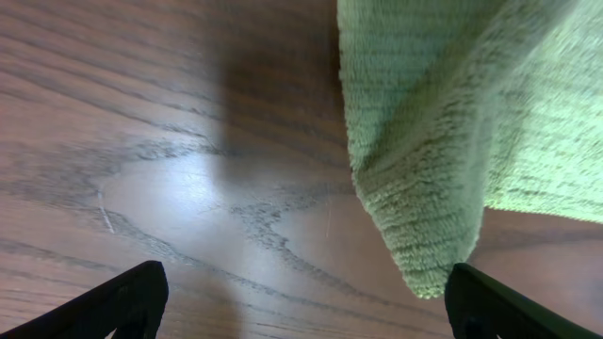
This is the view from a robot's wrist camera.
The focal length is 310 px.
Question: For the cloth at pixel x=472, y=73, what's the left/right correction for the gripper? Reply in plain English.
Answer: Looks like 6.6 cm to the right.

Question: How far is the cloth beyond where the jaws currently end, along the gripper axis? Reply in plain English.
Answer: I'd say 5.2 cm.

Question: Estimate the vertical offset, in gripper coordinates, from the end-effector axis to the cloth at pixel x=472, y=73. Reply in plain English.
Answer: Move the gripper 5.4 cm up.

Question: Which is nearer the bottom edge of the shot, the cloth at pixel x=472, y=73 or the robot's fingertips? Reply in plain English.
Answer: The robot's fingertips are closer to the bottom edge than the cloth at pixel x=472, y=73.

